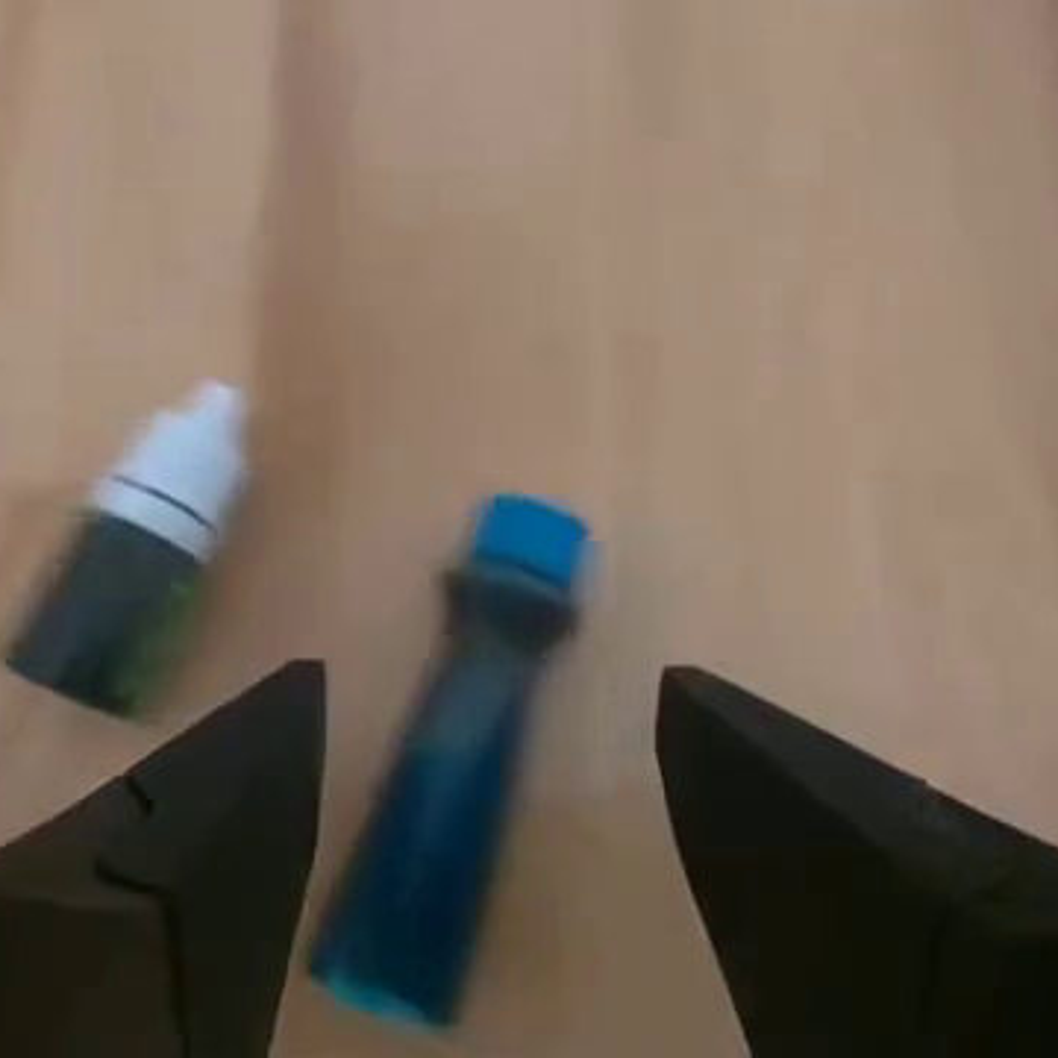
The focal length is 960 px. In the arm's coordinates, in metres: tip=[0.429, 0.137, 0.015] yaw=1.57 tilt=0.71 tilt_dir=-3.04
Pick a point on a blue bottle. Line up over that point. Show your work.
Blue bottle: at (459, 771)
Going straight down, the gripper lands at: (513, 709)
Offset right in the image ≈ -0.007 m
Offset up in the image ≈ -0.008 m
Image right, in the arm's axes = (cos(yaw), sin(yaw)) = (cos(1.57), sin(1.57)) = (0.001, 1.000)
Image up, in the arm's axes = (-sin(yaw), cos(yaw)) = (-1.000, 0.001)
Move = offset right × image right + offset up × image up = -0.007 × (0.001, 1.000) + (-0.008) × (-1.000, 0.001) = (0.008, -0.007) m
New position = tip + move = (0.429, 0.137) + (0.008, -0.007) = (0.437, 0.130) m
Length of the move = √(0.008² + (-0.007)²) = 0.011 m
Lined up already (within 0.02 m)? 0.011 < 0.02, so yes
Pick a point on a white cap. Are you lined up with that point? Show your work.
White cap: at (183, 459)
Going straight down, the gripper lands at: (513, 709)
Offset right in the image ≈ -0.044 m
Offset up in the image ≈ 0.034 m
Image right, in the arm's axes = (cos(yaw), sin(yaw)) = (cos(1.57), sin(1.57)) = (0.001, 1.000)
Image up, in the arm's axes = (-sin(yaw), cos(yaw)) = (-1.000, 0.001)
Move = offset right × image right + offset up × image up = -0.044 × (0.001, 1.000) + 0.034 × (-1.000, 0.001) = (-0.034, -0.044) m
New position = tip + move = (0.429, 0.137) + (-0.034, -0.044) = (0.395, 0.093) m
Length of the move = √((-0.034)² + (-0.044)²) = 0.056 m
Lined up (within 0.02 m)? 0.056 ≥ 0.02, so no
